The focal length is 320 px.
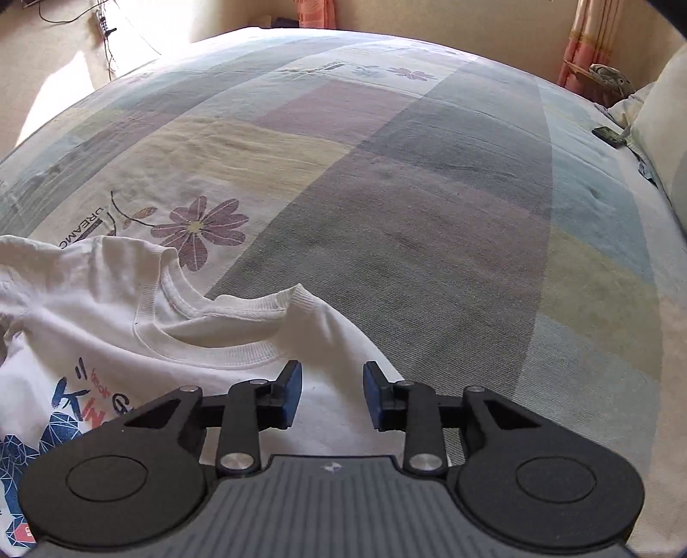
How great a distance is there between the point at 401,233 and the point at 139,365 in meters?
0.229

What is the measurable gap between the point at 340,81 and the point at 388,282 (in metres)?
0.479

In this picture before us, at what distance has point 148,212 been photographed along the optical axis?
0.311 metres

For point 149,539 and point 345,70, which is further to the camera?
point 345,70

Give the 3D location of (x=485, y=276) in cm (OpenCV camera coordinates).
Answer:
(12.6, -1.6, 24.5)

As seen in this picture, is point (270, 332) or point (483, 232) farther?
point (483, 232)

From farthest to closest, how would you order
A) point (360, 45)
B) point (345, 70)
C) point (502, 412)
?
1. point (360, 45)
2. point (345, 70)
3. point (502, 412)

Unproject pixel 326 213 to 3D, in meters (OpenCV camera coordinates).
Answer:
(-0.006, -0.075, 0.287)

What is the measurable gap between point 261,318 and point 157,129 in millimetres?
459

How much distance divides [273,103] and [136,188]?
0.259 meters

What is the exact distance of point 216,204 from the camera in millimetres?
307

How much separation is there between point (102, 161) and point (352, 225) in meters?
0.446

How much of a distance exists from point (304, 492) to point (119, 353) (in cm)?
20.1

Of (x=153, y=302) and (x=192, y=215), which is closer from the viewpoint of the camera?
(x=153, y=302)

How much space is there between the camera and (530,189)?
0.315 m

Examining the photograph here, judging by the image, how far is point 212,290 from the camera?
244 millimetres

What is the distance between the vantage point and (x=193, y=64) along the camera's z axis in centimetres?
72.4

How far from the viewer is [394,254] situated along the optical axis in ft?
0.846

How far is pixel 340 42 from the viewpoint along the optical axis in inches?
31.96

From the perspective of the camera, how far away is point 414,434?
6.7 cm

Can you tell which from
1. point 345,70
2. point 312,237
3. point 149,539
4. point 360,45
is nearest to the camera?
point 149,539

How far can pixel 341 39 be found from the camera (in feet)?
2.794

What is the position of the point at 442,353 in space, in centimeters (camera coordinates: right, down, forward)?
(7.5, 4.0, 20.9)
